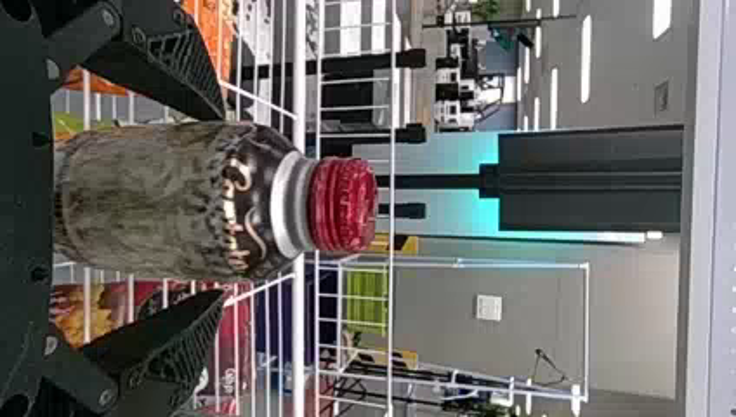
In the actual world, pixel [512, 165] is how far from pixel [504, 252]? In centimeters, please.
79.9cm
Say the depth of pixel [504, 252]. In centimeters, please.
187.4cm
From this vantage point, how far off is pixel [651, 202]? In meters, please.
1.123m
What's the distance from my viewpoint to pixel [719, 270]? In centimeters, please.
29.1cm
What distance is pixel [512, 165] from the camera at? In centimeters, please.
119.4cm
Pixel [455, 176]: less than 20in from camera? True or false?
False
